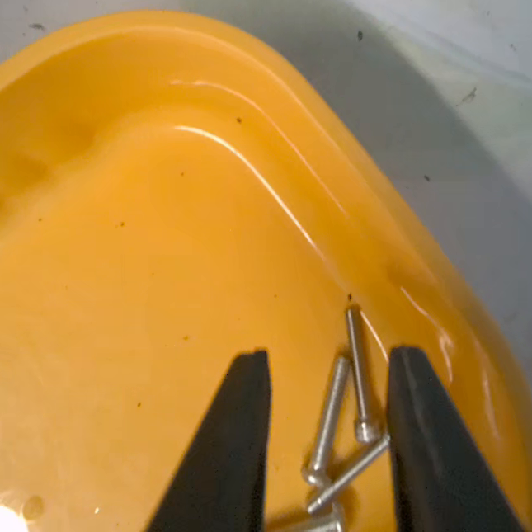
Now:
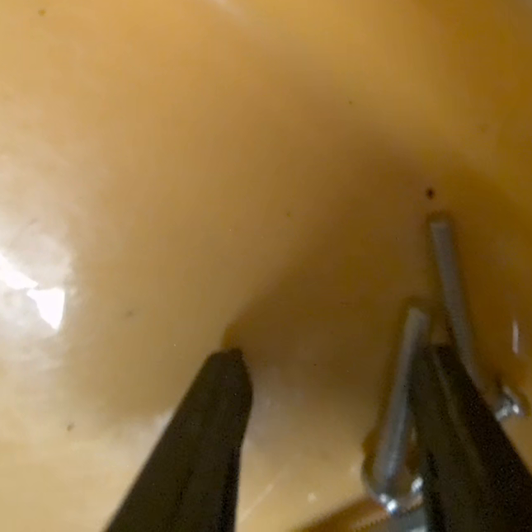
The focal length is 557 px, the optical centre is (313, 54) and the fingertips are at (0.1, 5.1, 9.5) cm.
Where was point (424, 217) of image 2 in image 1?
[345, 308]
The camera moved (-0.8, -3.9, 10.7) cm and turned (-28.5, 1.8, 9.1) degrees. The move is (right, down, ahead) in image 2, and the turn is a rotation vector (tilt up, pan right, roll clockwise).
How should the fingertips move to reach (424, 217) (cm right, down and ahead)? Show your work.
Match in image 1: (345, 308)
Lens distortion: small, but non-square pixels can throw off triangulation
Estimated depth ~ 9.4 cm
Right of the camera ~ 1.9 cm
Down from the camera ~ 2.5 cm
From the fingertips = (right, down, depth) - fingertips = (1.9, 2.5, 9.4) - (0.1, 5.1, 9.5) = (1.8, -2.6, -0.1) cm
Between the fingers? no
